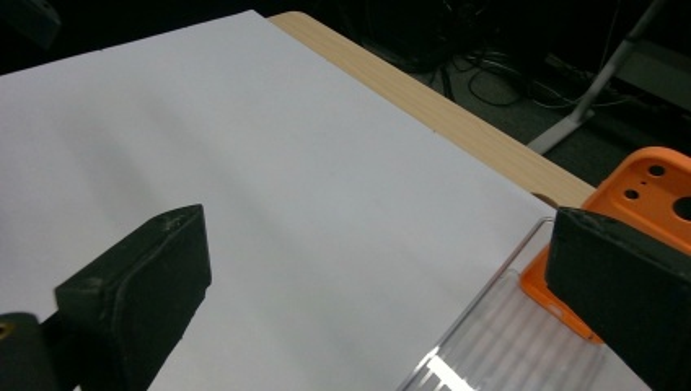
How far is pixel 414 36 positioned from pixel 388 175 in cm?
140.9

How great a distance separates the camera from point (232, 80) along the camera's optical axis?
468 millimetres

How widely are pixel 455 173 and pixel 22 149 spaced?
1.496 ft

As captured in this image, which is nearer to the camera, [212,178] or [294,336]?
[294,336]

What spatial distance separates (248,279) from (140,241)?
23.6cm

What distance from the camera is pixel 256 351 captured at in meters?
0.256

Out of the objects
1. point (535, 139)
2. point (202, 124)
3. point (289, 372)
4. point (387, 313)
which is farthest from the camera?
point (535, 139)

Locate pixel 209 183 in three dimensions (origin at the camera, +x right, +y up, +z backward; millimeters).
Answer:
(-135, 12, -353)

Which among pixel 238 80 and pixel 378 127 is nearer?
pixel 378 127

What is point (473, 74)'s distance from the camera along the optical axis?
5.735ft

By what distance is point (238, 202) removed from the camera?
13.39 inches

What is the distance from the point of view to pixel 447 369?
0.256 m

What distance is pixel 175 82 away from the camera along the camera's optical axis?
456 mm

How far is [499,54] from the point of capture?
6.108 feet

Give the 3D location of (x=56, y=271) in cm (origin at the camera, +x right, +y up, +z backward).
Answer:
(-23.2, -6.1, -28.2)

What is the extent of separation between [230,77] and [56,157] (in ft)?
0.714

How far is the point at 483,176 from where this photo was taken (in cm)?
38.7

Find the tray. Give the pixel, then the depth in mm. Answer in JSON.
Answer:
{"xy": [506, 342], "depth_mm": 270}
